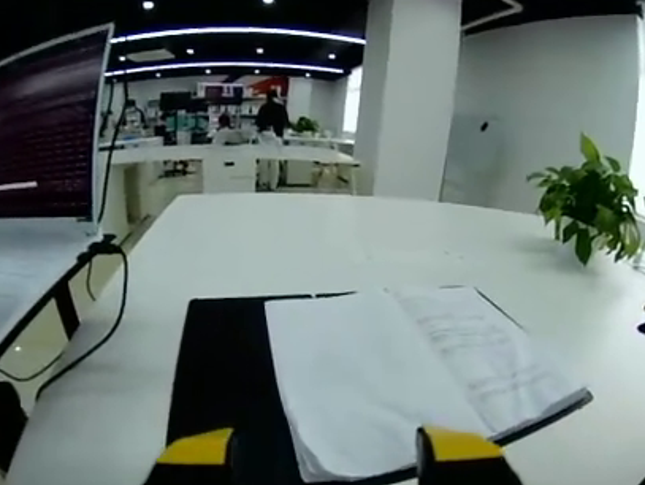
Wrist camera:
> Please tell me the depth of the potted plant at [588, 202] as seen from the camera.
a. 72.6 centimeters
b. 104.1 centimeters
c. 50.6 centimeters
a.
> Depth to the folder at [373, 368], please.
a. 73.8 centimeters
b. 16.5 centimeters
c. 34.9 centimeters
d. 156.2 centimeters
c.
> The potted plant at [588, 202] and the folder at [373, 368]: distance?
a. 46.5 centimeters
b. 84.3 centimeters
b.
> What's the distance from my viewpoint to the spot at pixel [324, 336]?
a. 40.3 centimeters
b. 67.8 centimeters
a.
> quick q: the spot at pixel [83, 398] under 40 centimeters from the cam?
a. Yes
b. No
a.
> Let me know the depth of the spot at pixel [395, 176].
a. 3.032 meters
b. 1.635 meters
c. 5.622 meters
a.
